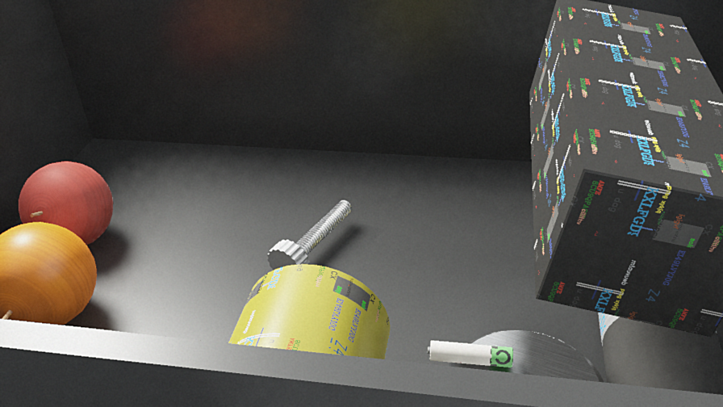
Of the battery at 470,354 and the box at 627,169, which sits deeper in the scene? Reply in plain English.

That would be the battery.

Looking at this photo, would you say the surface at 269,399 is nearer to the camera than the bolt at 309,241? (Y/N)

Y

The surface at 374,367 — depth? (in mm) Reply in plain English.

The depth is 216 millimeters.

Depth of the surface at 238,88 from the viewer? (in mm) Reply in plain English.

Roughly 613 millimeters from the viewpoint.

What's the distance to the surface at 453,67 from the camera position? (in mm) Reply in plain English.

The surface at 453,67 sits about 565 millimeters away.

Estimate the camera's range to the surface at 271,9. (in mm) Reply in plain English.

Around 563 millimeters.

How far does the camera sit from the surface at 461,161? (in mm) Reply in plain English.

Around 609 millimeters.

